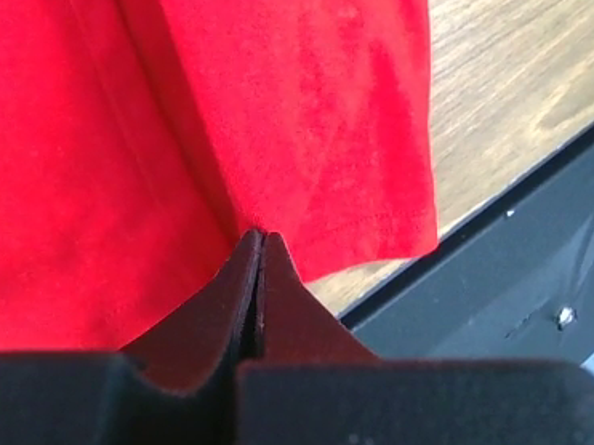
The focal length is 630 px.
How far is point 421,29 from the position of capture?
211mm

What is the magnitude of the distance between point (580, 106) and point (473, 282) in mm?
94

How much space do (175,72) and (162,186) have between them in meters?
0.04

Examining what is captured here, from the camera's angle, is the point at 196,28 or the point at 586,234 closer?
the point at 196,28

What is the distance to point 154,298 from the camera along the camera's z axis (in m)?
0.20

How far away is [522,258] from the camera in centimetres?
29.8

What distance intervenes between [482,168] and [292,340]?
20.0cm

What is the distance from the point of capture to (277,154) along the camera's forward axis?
197mm

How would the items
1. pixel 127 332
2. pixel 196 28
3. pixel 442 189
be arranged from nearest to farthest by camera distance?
pixel 196 28
pixel 127 332
pixel 442 189

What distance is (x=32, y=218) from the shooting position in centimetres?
17.8

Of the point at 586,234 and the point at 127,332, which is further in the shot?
the point at 586,234

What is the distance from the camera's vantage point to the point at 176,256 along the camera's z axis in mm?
201

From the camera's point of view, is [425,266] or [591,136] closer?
[425,266]

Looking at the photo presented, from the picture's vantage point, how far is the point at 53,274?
187mm

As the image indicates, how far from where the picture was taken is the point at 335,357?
3.16 inches

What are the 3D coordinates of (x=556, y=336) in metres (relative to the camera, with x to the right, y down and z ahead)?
(0.135, 0.059, 0.332)

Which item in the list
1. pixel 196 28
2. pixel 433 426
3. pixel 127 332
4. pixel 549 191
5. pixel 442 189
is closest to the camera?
pixel 433 426

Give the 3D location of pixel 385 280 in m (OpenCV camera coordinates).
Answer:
(0.036, 0.024, 0.263)

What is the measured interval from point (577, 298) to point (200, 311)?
0.28 m

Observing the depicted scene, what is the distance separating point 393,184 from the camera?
0.746 ft

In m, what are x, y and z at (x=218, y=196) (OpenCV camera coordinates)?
(-0.025, -0.009, 0.198)

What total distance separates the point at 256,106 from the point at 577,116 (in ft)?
0.56

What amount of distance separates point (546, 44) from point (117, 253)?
7.57 inches
